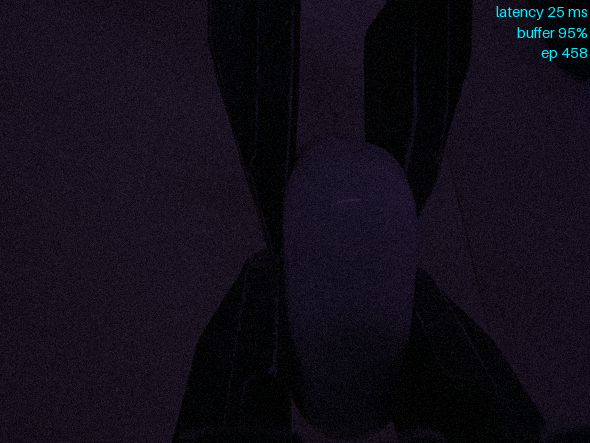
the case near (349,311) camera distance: 6 cm
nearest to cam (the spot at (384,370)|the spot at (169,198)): the spot at (384,370)
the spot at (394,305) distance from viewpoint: 6 cm
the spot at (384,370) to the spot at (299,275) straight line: 2 cm
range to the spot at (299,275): 6 cm
